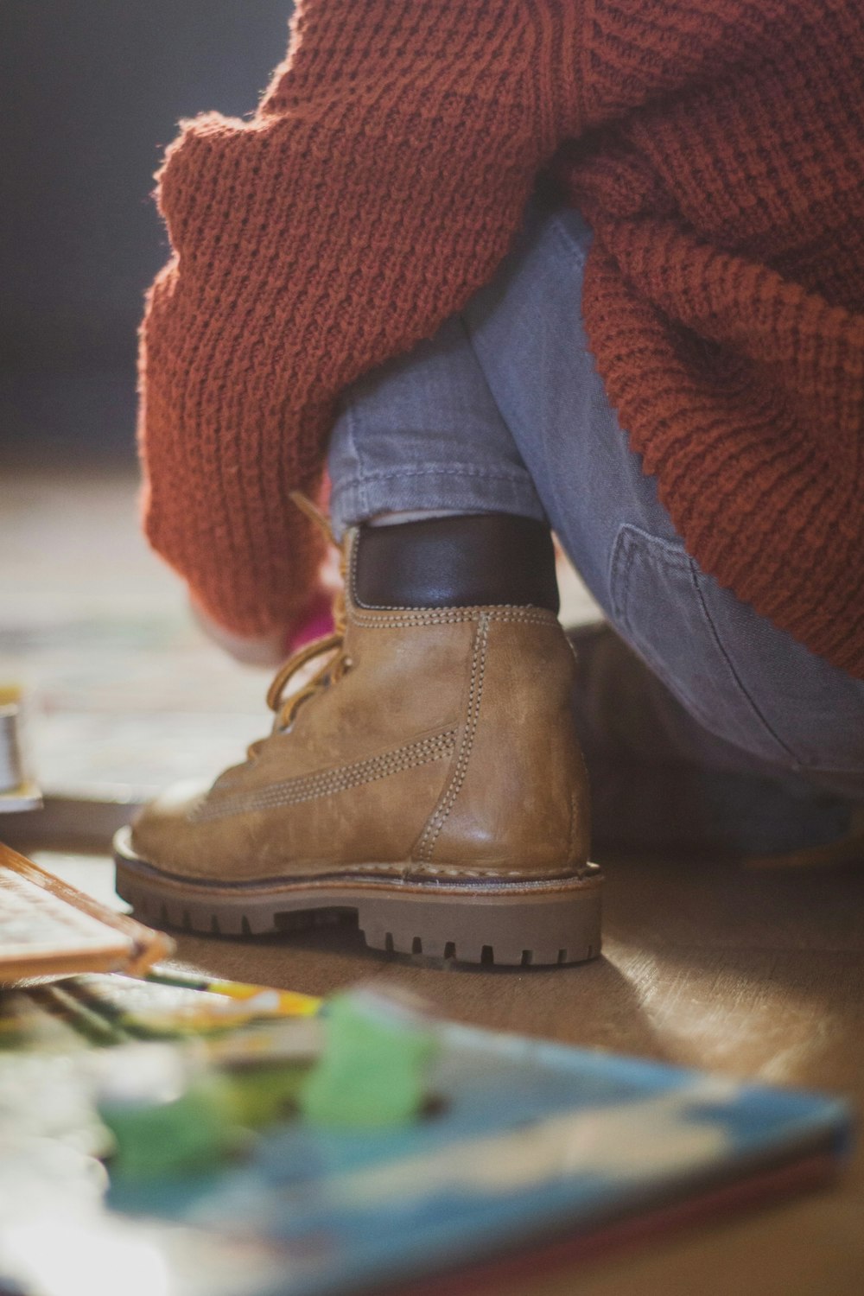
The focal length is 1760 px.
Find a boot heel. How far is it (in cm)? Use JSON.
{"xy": [487, 922], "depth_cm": 74.1}
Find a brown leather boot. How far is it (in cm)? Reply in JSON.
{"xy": [403, 767], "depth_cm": 76.1}
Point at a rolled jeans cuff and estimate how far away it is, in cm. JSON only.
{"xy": [431, 492], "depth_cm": 76.5}
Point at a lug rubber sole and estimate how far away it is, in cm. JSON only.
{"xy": [386, 910], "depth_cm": 76.3}
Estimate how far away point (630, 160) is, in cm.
71.4
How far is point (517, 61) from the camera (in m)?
0.69
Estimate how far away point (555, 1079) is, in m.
0.54
